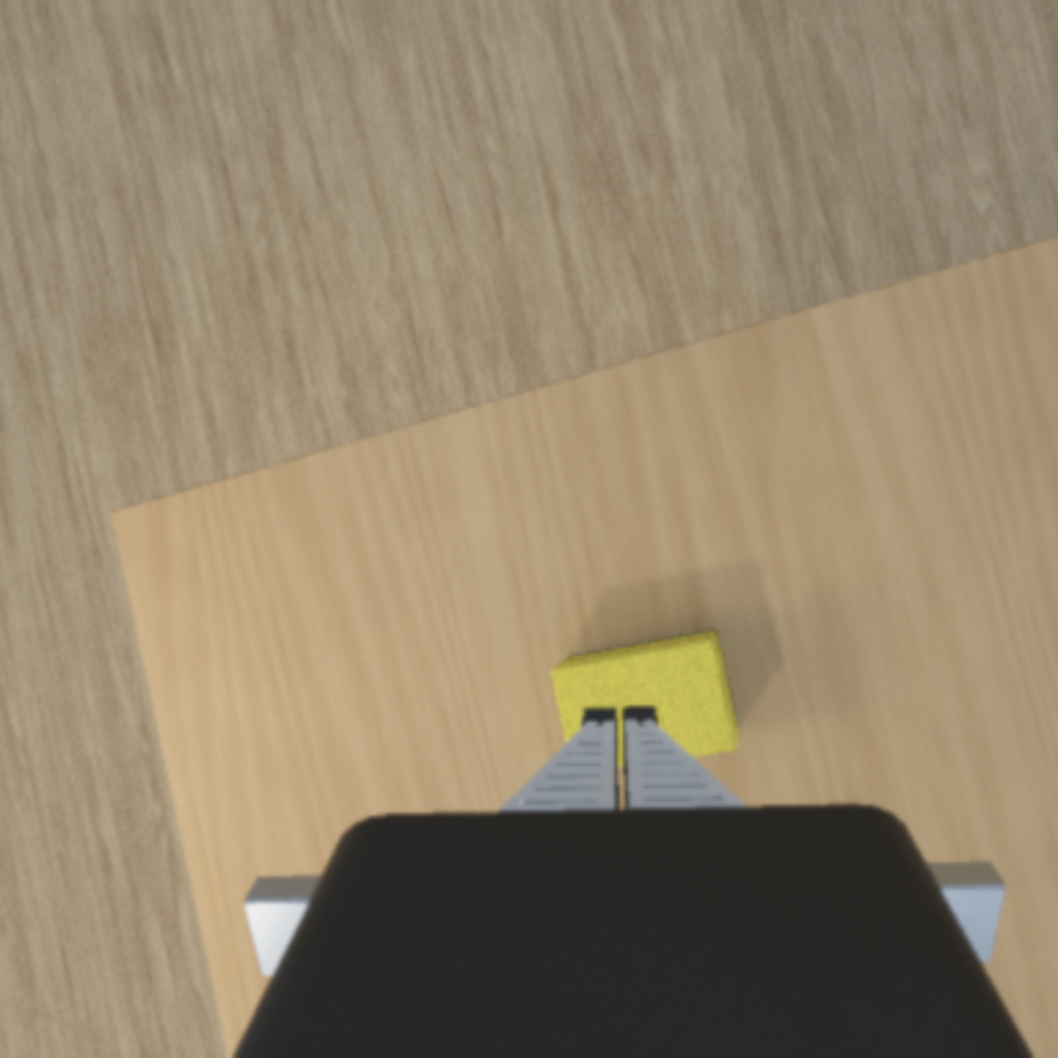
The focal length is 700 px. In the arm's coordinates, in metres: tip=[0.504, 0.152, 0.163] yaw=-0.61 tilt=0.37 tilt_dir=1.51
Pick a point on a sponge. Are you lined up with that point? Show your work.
Sponge: pixel (659, 681)
Where the gripper would land: (700, 602)
Gap right in the picture ≈ -0.021 m
Gap up in the picture ≈ -0.040 m
Picture right, in the arm's axes = (cos(yaw), sin(yaw)) = (cos(-0.61), sin(-0.61)) = (0.820, -0.573)
Picture up, in the arm's axes = (-sin(yaw), cos(yaw)) = (0.573, 0.820)
Move = gap right × picture right + gap up × picture up = -0.021 × (0.820, -0.573) + (-0.040) × (0.573, 0.820) = (-0.040, -0.021) m
Target = tip + move = (0.504, 0.152) + (-0.040, -0.021) = (0.464, 0.131) m
Length of the move = √((-0.040)² + (-0.021)²) = 0.045 m
Lined up (within 0.02 m)? 0.045 ≥ 0.02, so no
